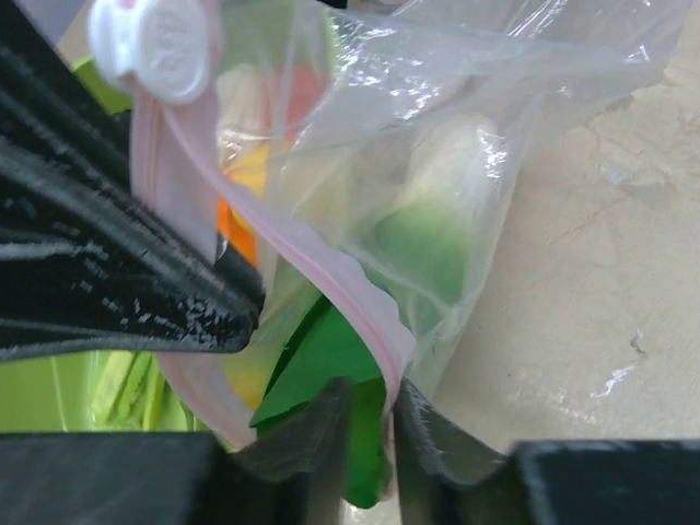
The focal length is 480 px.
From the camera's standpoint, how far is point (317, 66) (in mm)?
356

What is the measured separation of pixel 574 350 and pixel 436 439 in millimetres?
232

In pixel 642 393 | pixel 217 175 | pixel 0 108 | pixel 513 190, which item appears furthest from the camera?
pixel 513 190

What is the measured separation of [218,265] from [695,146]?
1.075 feet

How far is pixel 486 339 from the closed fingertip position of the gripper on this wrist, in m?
0.180

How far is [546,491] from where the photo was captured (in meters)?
0.030

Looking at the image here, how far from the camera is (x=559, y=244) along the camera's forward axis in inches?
12.07

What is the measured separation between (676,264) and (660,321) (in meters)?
0.037

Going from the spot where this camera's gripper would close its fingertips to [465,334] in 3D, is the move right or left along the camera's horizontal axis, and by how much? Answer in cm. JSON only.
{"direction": "right", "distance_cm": 7.1}

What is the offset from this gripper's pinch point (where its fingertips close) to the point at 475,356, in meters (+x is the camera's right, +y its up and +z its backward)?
(0.076, -0.023, -0.159)

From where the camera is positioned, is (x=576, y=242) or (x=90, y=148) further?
(x=576, y=242)

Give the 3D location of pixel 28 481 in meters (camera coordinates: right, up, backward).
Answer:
(-0.021, -0.014, -0.032)

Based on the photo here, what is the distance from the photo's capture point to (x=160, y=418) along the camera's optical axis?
0.360 metres

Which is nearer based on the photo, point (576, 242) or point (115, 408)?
point (576, 242)

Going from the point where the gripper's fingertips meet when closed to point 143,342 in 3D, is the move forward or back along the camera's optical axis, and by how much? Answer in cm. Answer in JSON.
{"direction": "back", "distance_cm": 4.9}

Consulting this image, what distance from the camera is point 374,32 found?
35.7cm

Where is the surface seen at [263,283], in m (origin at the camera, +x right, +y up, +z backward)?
(-0.019, -0.005, -0.107)

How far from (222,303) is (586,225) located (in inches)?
10.95

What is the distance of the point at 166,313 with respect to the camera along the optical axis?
0.307 feet

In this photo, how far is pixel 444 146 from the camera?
1.066 feet

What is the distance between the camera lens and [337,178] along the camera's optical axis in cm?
33.3

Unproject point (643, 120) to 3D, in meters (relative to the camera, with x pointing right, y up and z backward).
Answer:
(0.200, 0.096, -0.311)

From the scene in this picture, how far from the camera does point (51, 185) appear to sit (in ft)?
0.249

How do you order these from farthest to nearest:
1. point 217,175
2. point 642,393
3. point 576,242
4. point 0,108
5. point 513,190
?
point 513,190 > point 576,242 > point 642,393 > point 217,175 > point 0,108

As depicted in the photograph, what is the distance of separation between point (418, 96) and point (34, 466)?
1.114 ft

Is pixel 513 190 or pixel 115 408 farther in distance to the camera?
pixel 115 408
